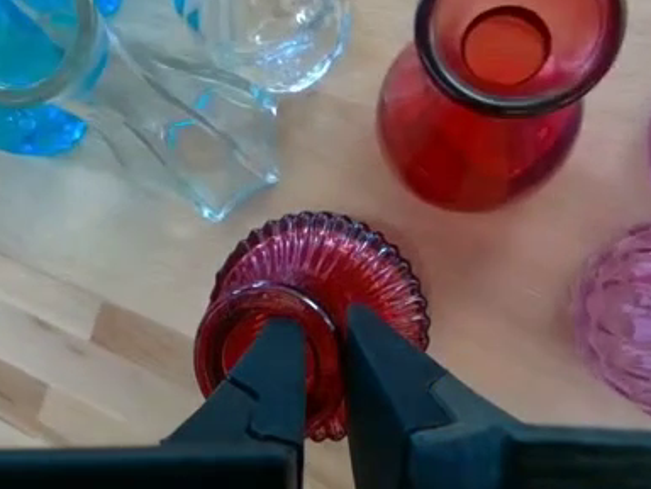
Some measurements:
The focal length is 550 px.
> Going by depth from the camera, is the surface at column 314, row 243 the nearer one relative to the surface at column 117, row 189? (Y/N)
Y
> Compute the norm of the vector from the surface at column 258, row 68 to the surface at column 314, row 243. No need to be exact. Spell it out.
eleven centimetres
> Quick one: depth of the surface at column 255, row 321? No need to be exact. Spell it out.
ten centimetres
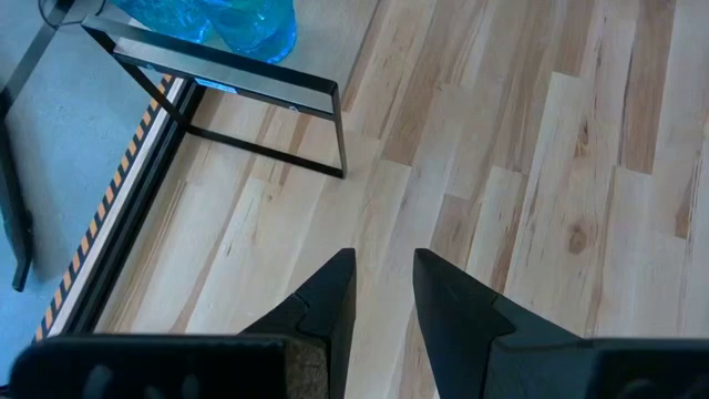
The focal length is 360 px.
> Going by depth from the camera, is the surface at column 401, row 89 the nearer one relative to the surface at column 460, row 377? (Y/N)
N
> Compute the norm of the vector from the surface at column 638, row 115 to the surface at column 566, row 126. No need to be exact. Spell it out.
nine centimetres
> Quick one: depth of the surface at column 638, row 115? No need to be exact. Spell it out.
forty-three centimetres
